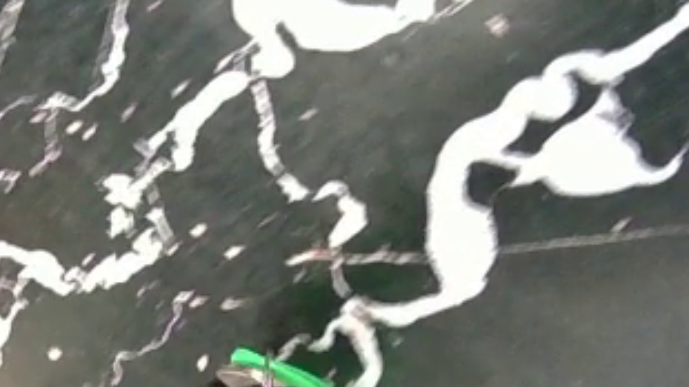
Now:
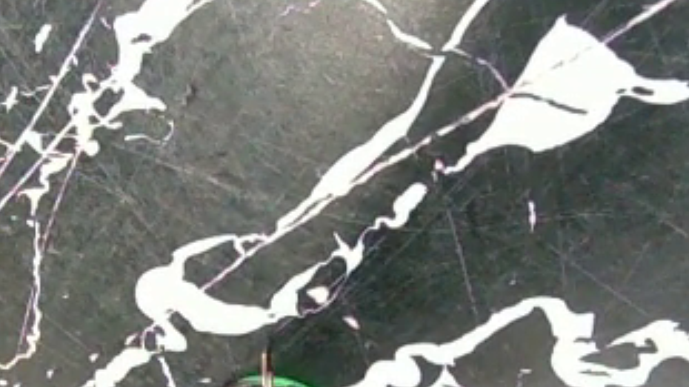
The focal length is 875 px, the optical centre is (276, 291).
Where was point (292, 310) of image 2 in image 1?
[425, 11]
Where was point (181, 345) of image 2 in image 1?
[283, 68]
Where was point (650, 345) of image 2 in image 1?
out of view
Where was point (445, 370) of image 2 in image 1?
[606, 91]
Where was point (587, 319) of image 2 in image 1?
out of view
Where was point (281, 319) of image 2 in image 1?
[408, 25]
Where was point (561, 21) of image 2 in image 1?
out of view
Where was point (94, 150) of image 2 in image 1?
out of view
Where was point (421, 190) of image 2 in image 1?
out of view
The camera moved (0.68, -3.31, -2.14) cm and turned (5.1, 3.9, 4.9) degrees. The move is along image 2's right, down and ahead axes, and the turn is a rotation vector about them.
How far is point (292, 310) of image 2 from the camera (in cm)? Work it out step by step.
In image 1: (425, 11)
Lens distortion: small
With the camera's turn undone = (425, 11) rotated by (-5.1, -3.9, -4.9) degrees = (341, 88)
Disparity in y = 88 - 310 = -222 px
Pixels from centre = 88 - 291 = -203 px
Depth = (focal length · move down - pixels from centre · move ahead) / disparity = (875 · (-3.31) - (-203) · (-2.14)) / (-222) = (-2896.25 - 434.42) / (-222) = -3330.67 / (-222) = 15.0 cm
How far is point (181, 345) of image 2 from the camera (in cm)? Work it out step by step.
In image 1: (283, 68)
Lens distortion: small
With the camera's turn undone = (283, 68) rotated by (-5.1, -3.9, -4.9) degrees = (208, 152)
Disparity in y = 152 - 345 = -193 px
Pixels from centre = 152 - 291 = -139 px
Depth = (focal length · move down - pixels from centre · move ahead) / disparity = (875 · (-3.31) - (-139) · (-2.14)) / (-193) = (-2896.25 - 297.46) / (-193) = -3193.71 / (-193) = 16.5 cm
